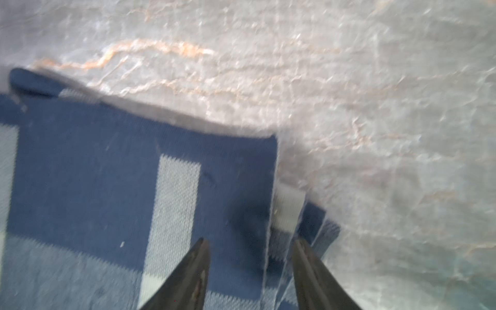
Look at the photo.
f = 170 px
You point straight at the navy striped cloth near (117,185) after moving 10.1 centimeters to the left and 0.7 centimeters up.
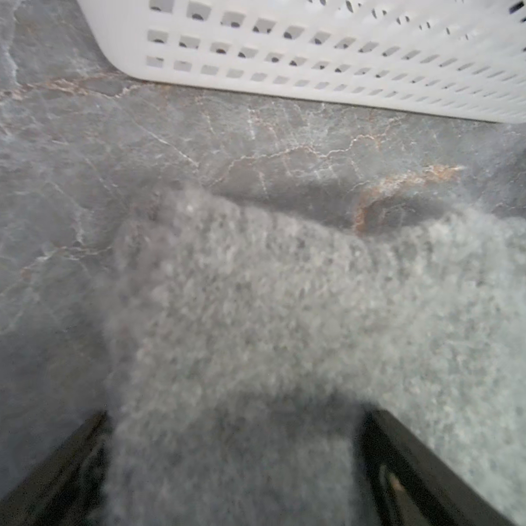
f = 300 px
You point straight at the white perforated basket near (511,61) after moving 11.6 centimeters to the right and 10.2 centimeters up.
